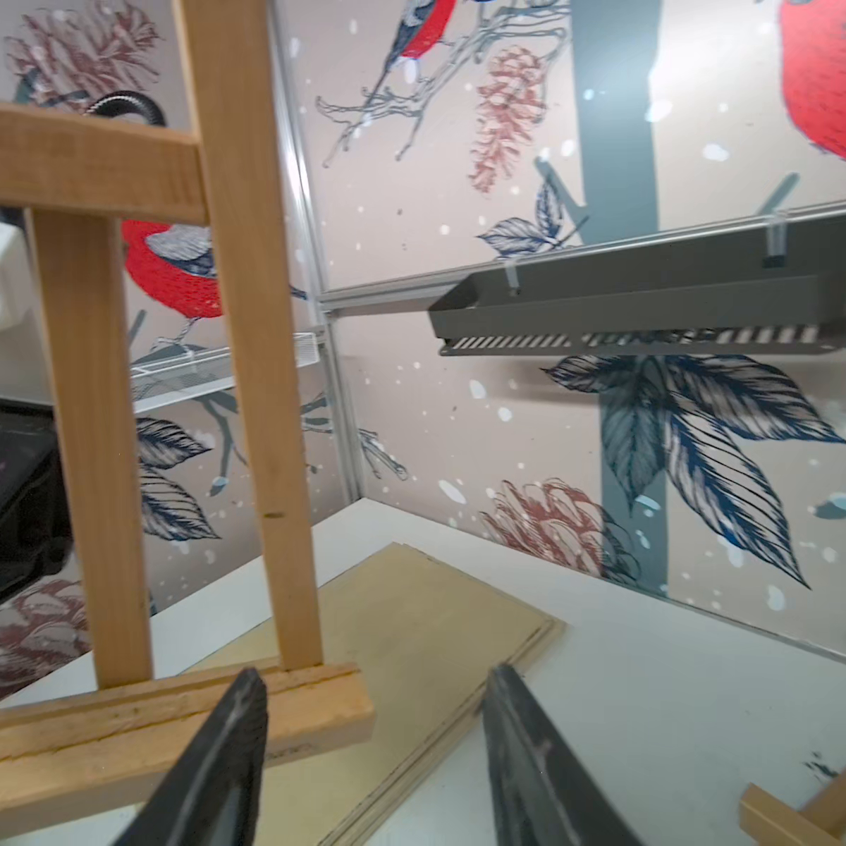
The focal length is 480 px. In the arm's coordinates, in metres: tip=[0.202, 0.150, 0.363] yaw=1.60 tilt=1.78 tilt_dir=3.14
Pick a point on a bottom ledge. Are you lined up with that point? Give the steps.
Bottom ledge: pixel (82, 739)
Going straight down, the gripper lands: below the picture
Gap right in the picture: about -0.105 m
Gap up in the picture: about 0.046 m
Picture right, in the arm's axes = (cos(yaw), sin(yaw)) = (cos(1.60), sin(1.60)) = (-0.029, 1.000)
Picture up, in the arm's axes = (-sin(yaw), cos(yaw)) = (-1.000, -0.029)
Move = gap right * picture right + gap up * picture up = -0.105 * (-0.029, 1.000) + 0.046 * (-1.000, -0.029) = (-0.043, -0.106) m
New position = tip + move = (0.202, 0.150) + (-0.043, -0.106) = (0.159, 0.044) m
Distance to move = sqrt((-0.043)^2 + (-0.106)^2) = 0.114 m
Lined up (within 0.02 m)? 0.114 >= 0.02, so no
